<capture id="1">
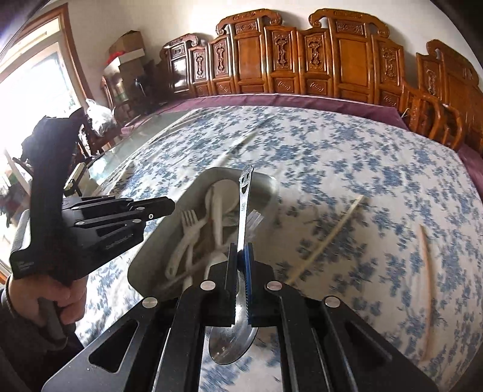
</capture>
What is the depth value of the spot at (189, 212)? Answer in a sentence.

It's roughly 265 millimeters from the lens.

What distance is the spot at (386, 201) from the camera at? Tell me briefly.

Estimated at 238 millimeters.

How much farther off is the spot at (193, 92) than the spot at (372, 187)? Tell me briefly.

1127 millimeters.

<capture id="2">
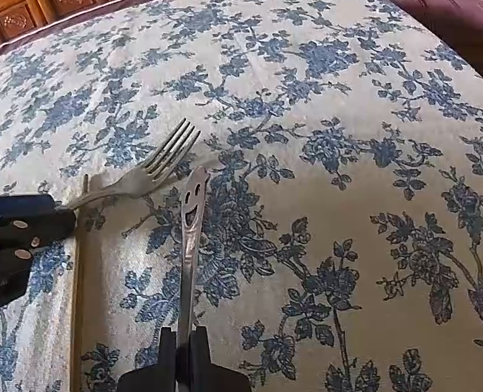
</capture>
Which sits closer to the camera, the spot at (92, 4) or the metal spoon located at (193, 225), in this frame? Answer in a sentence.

It's the metal spoon located at (193, 225).

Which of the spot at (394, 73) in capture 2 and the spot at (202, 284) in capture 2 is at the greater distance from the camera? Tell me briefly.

The spot at (394, 73) in capture 2, I'd say.

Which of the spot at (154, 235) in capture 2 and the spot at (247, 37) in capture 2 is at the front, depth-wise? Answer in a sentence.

I'd say the spot at (154, 235) in capture 2.

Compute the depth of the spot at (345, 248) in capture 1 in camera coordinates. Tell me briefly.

209 millimeters, roughly.

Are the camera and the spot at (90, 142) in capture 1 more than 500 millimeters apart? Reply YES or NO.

YES

